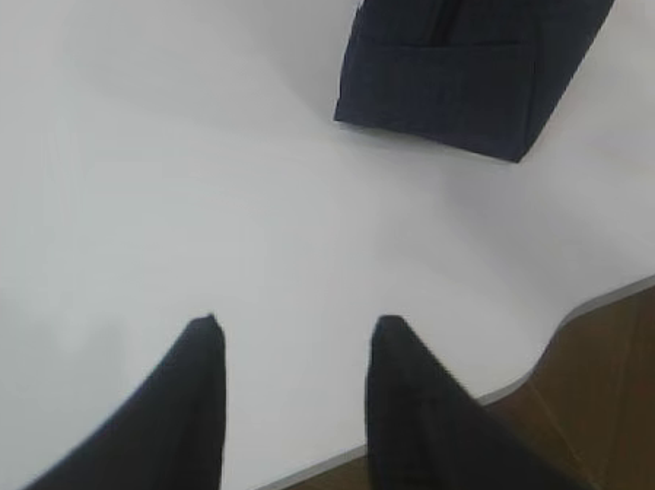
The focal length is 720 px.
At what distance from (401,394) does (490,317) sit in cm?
32.0

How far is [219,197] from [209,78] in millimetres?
109

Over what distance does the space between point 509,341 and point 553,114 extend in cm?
16.7

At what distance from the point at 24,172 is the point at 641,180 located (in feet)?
1.284

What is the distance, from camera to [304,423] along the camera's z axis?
0.376 m

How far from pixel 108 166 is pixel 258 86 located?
119 mm

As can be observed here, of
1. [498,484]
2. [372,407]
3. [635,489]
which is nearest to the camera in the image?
[498,484]

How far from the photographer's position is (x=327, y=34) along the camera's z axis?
0.526m

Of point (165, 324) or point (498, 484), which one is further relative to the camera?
point (165, 324)

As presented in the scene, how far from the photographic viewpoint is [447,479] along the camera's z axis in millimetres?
76

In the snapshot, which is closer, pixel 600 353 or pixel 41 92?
pixel 41 92

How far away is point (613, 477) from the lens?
1.073 metres

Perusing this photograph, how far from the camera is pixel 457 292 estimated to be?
41.1cm

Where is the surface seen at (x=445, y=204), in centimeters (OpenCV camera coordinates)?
(7.2, -2.5, 44.2)

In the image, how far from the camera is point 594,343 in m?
1.174

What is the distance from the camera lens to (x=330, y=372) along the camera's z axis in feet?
1.276

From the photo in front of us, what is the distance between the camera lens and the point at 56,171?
46.7 cm

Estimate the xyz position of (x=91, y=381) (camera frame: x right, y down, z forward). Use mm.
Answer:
(-128, 73, 390)

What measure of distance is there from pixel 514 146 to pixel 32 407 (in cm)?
31.0

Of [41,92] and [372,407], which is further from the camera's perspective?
[41,92]

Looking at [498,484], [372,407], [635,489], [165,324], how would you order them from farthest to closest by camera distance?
[635,489]
[165,324]
[372,407]
[498,484]

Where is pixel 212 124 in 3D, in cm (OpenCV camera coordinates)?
(-7.9, -8.3, 48.4)

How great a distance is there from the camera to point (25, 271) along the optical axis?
427 mm
